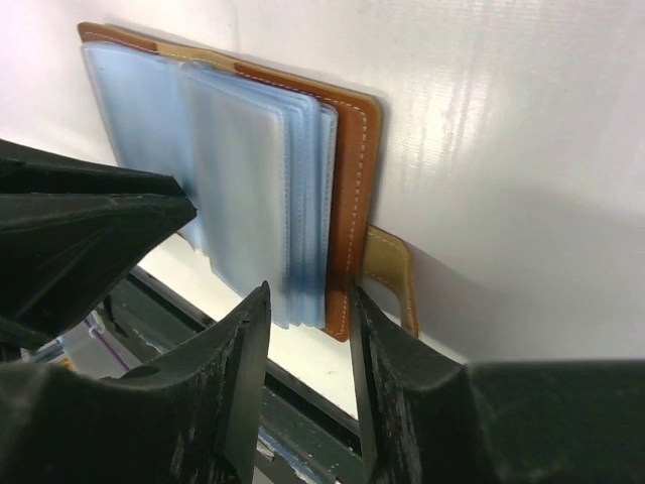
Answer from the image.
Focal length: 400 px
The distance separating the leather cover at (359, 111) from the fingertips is 70 millimeters.
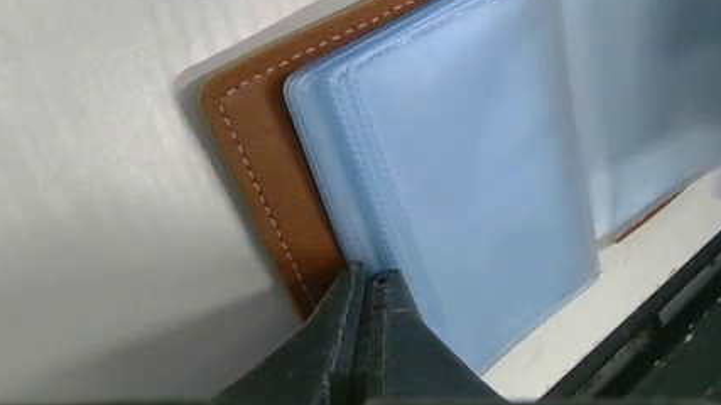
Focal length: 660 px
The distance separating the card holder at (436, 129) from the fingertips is 37 millimeters.
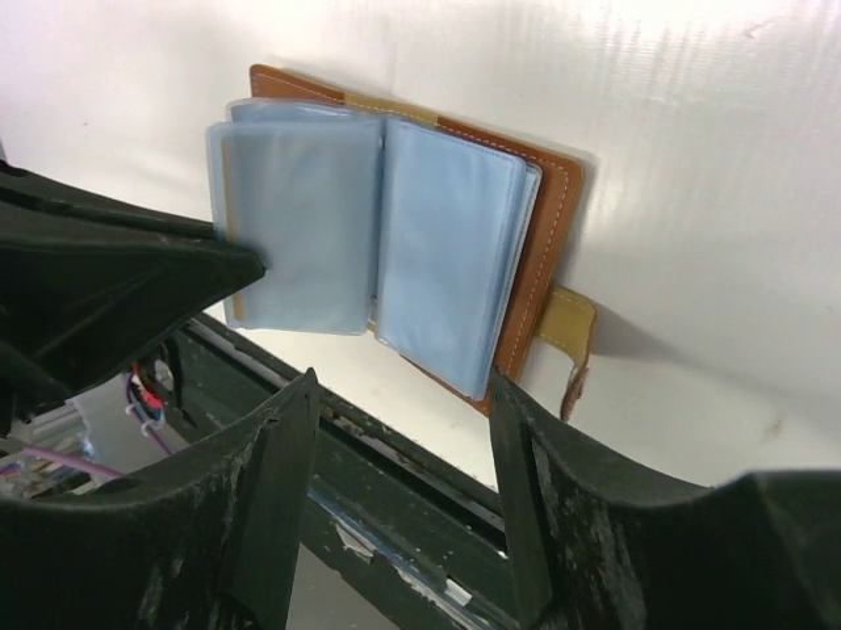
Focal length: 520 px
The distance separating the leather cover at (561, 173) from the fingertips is 81 millimeters.
